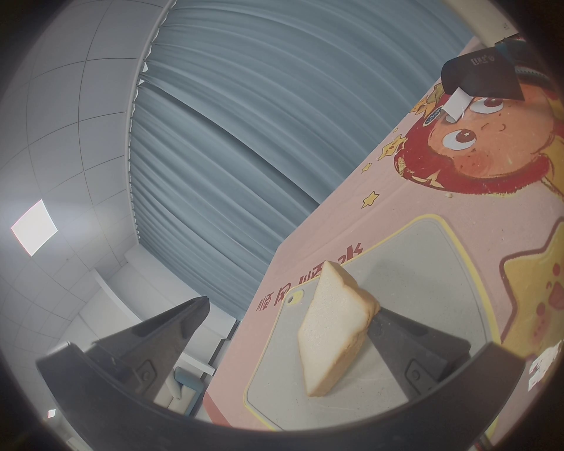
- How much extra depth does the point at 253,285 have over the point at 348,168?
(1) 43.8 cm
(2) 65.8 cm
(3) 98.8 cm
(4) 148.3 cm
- 3
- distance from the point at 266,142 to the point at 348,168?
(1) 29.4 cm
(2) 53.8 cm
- 2
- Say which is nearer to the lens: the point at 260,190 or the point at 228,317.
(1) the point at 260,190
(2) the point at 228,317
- 1
